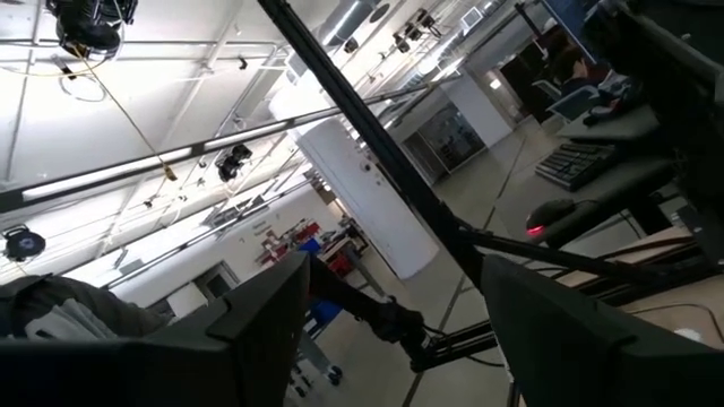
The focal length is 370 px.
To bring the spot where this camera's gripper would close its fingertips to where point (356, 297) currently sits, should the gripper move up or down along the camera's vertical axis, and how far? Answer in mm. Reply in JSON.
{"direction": "down", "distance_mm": 178}

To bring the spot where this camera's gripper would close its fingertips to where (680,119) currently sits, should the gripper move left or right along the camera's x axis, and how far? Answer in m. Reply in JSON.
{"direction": "right", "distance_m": 0.359}

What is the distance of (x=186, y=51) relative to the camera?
3142 millimetres

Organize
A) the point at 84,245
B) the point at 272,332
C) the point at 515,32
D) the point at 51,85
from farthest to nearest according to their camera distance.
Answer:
the point at 515,32
the point at 84,245
the point at 51,85
the point at 272,332

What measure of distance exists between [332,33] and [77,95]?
7.272ft

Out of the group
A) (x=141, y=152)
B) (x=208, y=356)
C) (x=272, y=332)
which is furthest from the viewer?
(x=141, y=152)

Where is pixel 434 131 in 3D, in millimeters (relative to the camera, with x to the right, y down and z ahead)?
(1039, -1052, 5223)

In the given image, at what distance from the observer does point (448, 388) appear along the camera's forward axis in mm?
2279

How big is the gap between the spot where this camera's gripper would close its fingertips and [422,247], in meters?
4.633

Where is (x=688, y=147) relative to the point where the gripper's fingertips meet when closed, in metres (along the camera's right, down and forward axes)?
(0.390, -0.090, 0.337)

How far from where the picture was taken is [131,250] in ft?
16.221

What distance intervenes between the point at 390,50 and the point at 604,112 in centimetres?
468.7

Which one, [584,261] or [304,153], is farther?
[304,153]

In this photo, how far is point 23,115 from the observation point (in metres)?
2.564

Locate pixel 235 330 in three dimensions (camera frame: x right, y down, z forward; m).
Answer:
(-0.021, 0.021, 0.062)

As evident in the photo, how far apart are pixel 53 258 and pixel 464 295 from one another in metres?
4.678

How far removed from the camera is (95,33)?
2.069 meters

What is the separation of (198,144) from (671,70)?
10.405 ft

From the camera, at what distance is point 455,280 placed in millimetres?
3713

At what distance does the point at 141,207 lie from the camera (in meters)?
4.820

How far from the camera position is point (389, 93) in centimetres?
525.5

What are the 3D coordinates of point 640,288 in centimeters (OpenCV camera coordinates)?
(43.3, 12.9, 56.5)

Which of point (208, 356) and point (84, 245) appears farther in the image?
point (84, 245)

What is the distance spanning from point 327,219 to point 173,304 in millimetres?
2441

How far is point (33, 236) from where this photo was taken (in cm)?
351.7

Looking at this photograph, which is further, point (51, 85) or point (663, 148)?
point (51, 85)

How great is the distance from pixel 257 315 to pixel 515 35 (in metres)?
6.025
